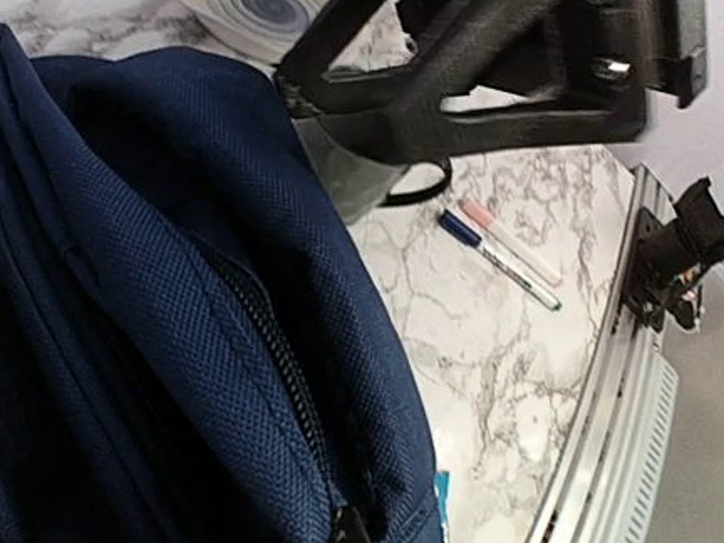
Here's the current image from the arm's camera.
### I need the actual distance from the spot at column 330, row 411 to the spot at column 9, row 158, not the on-screen one.
a: 0.085m
b: 0.149m
a

### Quick one: how much further out is the spot at column 639, row 274 than the spot at column 389, row 505?
a: 0.962m
b: 0.506m
b

### Please report the distance between the lens and the spot at column 330, row 411.
a: 0.414m
b: 0.842m
c: 0.204m
d: 0.100m
d

### For this image, determine the depth of the spot at column 9, row 158.
a: 0.044m
b: 0.028m
c: 0.067m
d: 0.102m
d

### Find the depth of the spot at column 617, row 166.
a: 0.515m
b: 1.022m
c: 0.725m
d: 0.365m
c

### depth from camera for the spot at column 31, row 300
a: 0.095m
b: 0.051m
c: 0.176m
a

### how far between the spot at column 617, row 166 and the spot at column 389, row 505
a: 3.253m
b: 1.554m
c: 0.743m
c

